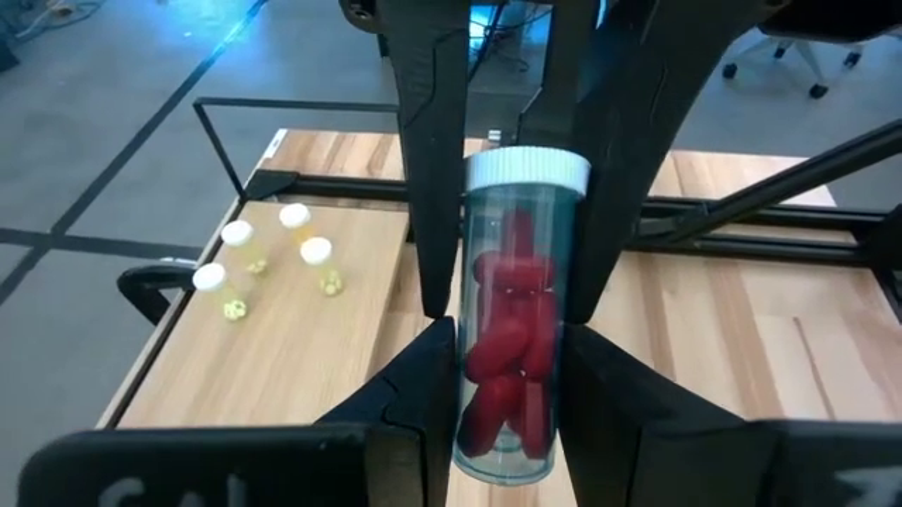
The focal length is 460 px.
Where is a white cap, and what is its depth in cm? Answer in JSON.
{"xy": [515, 164], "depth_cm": 8.3}
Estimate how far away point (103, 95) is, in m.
2.348
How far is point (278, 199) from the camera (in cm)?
58.0
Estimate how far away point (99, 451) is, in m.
0.036
